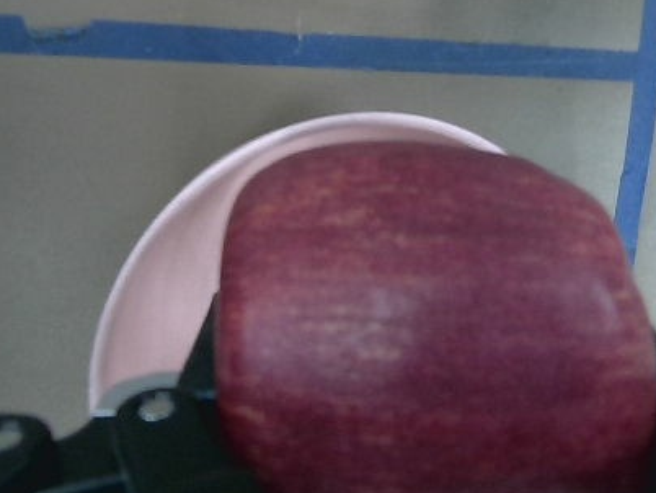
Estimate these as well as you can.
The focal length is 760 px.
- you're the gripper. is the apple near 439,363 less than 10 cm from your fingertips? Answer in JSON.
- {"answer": true}
